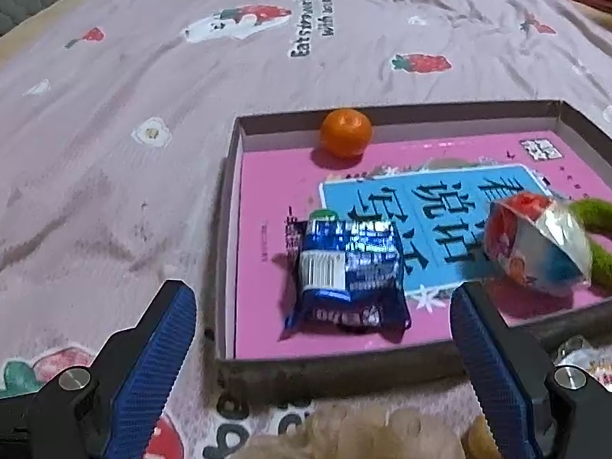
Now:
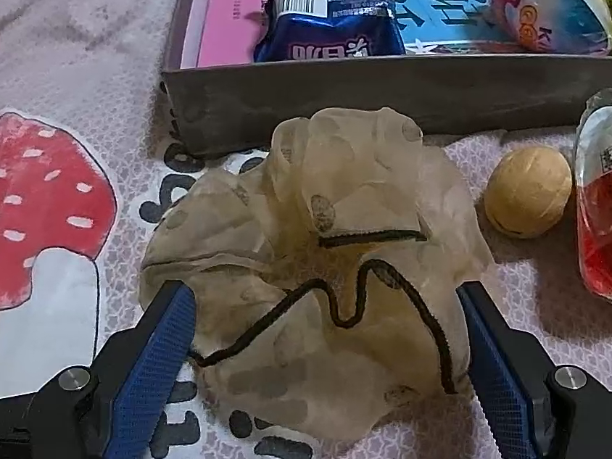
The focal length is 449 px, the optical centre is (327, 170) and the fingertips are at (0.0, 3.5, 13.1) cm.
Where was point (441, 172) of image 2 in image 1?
[437, 441]
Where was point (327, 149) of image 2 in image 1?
[354, 440]
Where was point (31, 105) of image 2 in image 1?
[91, 337]
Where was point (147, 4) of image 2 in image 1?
[182, 234]
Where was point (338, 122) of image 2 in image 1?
[361, 416]
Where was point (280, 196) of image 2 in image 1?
out of view
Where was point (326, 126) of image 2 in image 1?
[352, 422]
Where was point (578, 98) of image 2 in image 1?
[554, 337]
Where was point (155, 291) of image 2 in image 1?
out of view
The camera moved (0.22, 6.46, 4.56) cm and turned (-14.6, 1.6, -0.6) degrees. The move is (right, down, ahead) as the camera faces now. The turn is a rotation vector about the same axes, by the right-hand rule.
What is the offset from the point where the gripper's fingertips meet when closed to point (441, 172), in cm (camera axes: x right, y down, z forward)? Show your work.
In image 1: (437, 441)
Lens distortion: too large to triangulate
Estimated depth ≈ 12.4 cm
Right of the camera = (x - centre x) * depth / focal length = (441 - 327) * 12.4 / 449 = 3.1 cm
Down from the camera = (y - centre y) * depth / focal length = (172 - 170) * 12.4 / 449 = 0.1 cm
Offset = (right, down, depth) - fingertips = (3.1, 0.1, 12.4) - (0.0, 3.5, 13.1) = (3.1, -3.4, -0.7) cm
If I closed now, would that point be between the fingertips? no
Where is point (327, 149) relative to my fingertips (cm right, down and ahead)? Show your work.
In image 1: (354, 440)
Lens distortion: too large to triangulate
Estimated depth ≈ 11.9 cm
Right of the camera = (x - centre x) * depth / focal length = (327 - 327) * 11.9 / 449 = 0.0 cm
Down from the camera = (y - centre y) * depth / focal length = (149 - 170) * 11.9 / 449 = -0.6 cm
Offset = (right, down, depth) - fingertips = (0.0, -0.6, 11.9) - (0.0, 3.5, 13.1) = (0.0, -4.1, -1.2) cm
If I closed now, would that point be between the fingertips? no
